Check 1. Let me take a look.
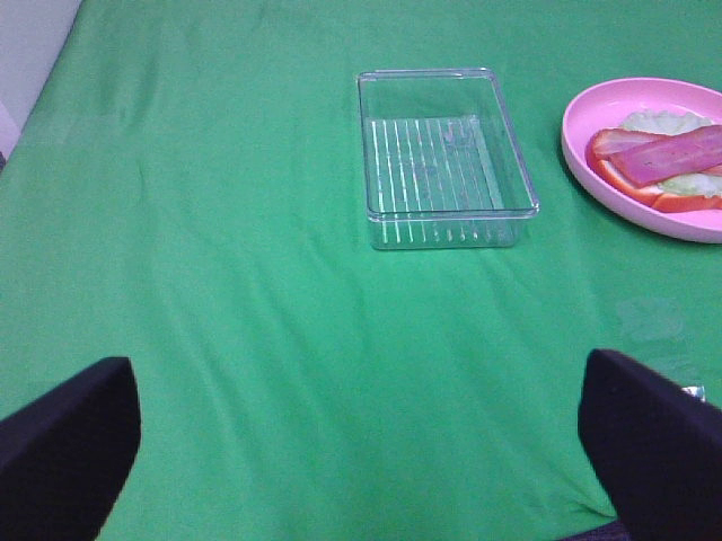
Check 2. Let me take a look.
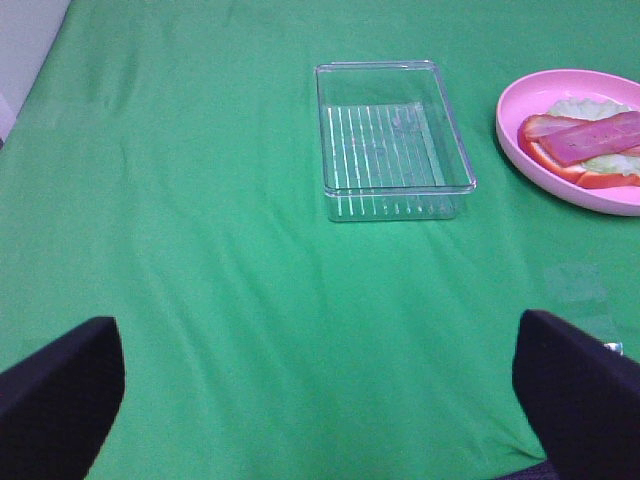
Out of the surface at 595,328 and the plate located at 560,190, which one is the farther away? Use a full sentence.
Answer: Ranking the surface at 595,328 and the plate located at 560,190 by depth, the farther comes out as the plate located at 560,190.
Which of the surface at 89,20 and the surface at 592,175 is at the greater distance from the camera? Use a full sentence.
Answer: Given the surface at 89,20 and the surface at 592,175, the farther one from the lens is the surface at 89,20.
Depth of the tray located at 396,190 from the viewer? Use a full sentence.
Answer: The camera sees the tray located at 396,190 at a depth of 430 mm.
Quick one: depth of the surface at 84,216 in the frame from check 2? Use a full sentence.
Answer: Along the camera's viewing axis, the surface at 84,216 in the frame from check 2 is 459 mm out.
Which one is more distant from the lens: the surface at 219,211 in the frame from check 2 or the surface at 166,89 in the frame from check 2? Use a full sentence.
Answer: Measured from the camera, the farther of the surface at 219,211 in the frame from check 2 and the surface at 166,89 in the frame from check 2 is the surface at 166,89 in the frame from check 2.
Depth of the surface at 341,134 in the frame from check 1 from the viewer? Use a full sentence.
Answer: The surface at 341,134 in the frame from check 1 lies at roughly 555 mm from the camera.
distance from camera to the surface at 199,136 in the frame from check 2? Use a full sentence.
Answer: The surface at 199,136 in the frame from check 2 appears at a camera distance of 533 mm.
